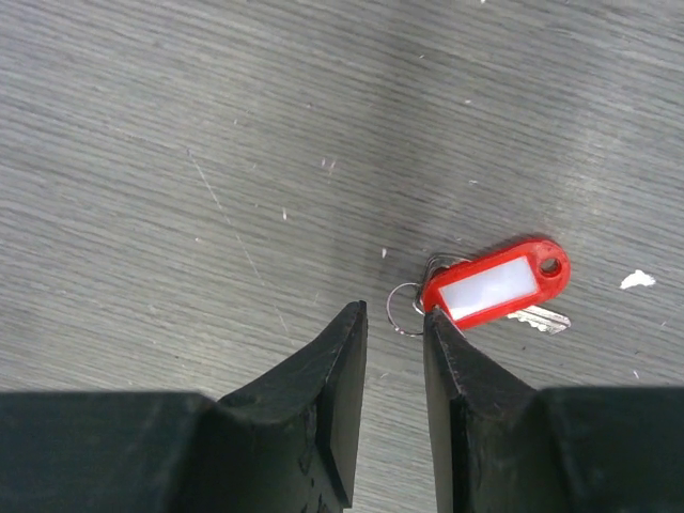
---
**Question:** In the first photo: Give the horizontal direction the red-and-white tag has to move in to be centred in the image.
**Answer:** left

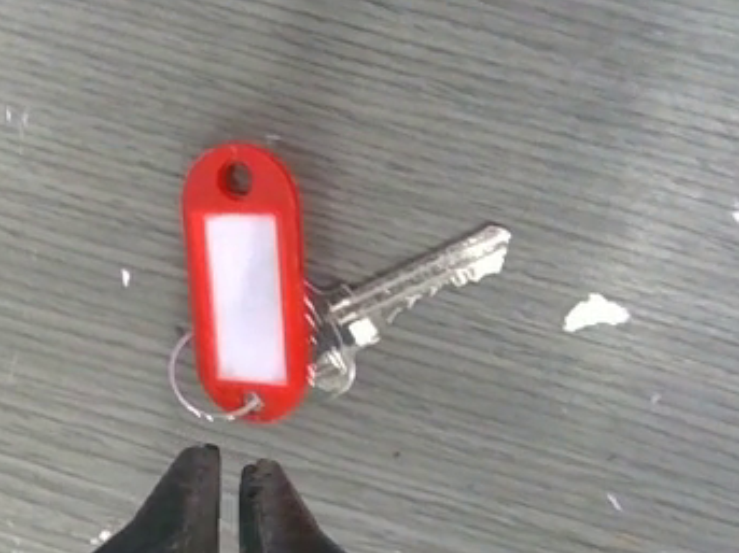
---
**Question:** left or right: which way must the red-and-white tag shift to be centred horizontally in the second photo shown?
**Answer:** right

